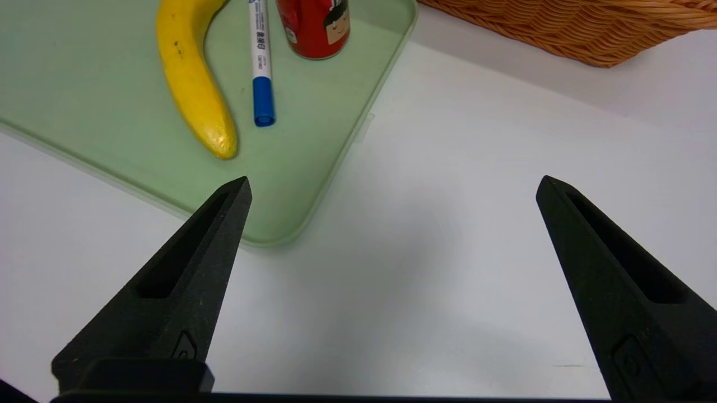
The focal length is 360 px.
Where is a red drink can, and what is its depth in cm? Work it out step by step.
Position in the image: (315, 18)
Edges: (284, 29), (349, 29)
Apparent size = 349 - 284 = 65 px
Physical size ≈ 5.3 cm
Depth = focal length · physical size / apparent size = 360 · 5.3 / 65 = 29.4 cm
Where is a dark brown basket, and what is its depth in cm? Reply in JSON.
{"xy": [594, 31], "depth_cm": 27.6}
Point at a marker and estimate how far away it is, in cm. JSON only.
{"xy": [265, 118], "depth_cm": 28.7}
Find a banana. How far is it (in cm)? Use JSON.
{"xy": [192, 77], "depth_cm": 26.8}
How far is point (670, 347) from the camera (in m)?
0.06
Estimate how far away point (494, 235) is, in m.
0.26
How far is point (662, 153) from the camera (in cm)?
28.7
